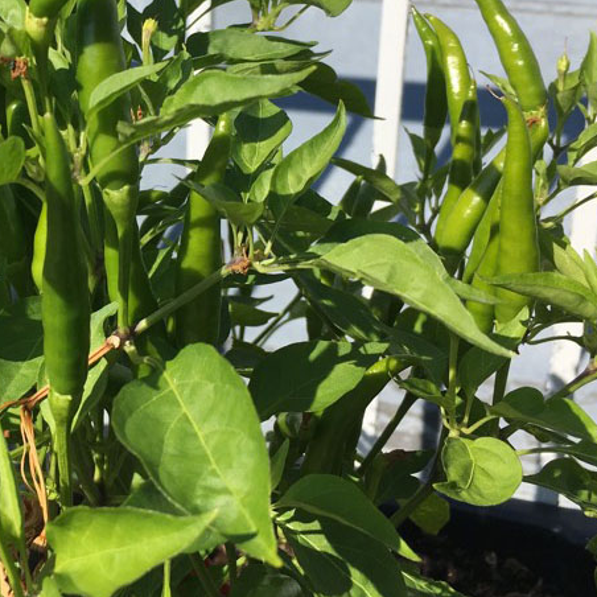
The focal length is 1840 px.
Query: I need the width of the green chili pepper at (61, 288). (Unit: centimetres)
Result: About 1.0 centimetres, judging by the image.
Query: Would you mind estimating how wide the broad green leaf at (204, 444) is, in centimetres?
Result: Around 2.9 centimetres, I'd say.
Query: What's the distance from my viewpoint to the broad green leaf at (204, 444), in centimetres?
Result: Depth: 43.6 centimetres.
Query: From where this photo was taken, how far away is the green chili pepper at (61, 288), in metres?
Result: Looks like 0.441 metres.
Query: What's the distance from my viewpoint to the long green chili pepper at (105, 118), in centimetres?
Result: Close to 45.3 centimetres.
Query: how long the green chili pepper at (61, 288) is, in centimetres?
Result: Estimated 9.2 centimetres.
